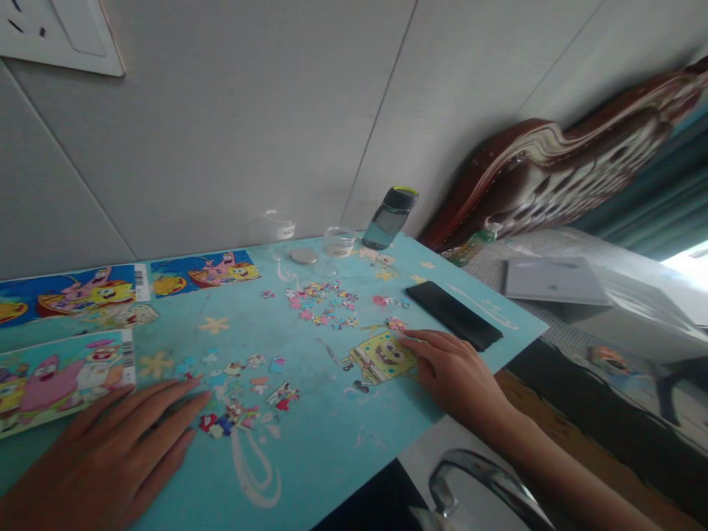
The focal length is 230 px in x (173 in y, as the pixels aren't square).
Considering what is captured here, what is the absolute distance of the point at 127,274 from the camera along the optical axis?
301 millimetres

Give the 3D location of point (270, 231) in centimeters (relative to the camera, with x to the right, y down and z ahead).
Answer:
(-13.5, -7.2, 35.4)

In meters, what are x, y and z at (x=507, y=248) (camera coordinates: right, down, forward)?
(0.669, -0.099, 1.088)

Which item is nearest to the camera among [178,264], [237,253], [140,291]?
[140,291]

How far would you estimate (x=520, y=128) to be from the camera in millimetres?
529

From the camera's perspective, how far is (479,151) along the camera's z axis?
1.864ft

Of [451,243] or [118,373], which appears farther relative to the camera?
[451,243]

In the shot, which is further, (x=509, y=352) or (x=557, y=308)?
(x=557, y=308)

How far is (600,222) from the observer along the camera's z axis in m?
1.557

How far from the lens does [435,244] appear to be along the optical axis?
0.827 metres

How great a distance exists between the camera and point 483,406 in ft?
0.774

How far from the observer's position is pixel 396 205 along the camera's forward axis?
1.514 ft

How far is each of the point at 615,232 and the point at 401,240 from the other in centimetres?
180.4

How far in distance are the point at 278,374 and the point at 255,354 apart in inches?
1.60

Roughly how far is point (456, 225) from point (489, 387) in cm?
63.6

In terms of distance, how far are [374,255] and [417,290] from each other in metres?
0.137

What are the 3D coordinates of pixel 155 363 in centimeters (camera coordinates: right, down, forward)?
(-22.0, 14.4, 23.1)

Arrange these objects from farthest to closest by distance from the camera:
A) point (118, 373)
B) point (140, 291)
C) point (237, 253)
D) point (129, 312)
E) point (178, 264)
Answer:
point (237, 253), point (178, 264), point (140, 291), point (129, 312), point (118, 373)

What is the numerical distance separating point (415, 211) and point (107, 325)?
69.9cm

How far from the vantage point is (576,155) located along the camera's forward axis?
0.711 meters

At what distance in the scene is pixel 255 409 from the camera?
0.735 feet

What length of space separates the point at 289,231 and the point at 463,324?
35.6 centimetres

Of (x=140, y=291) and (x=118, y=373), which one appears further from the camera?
(x=140, y=291)
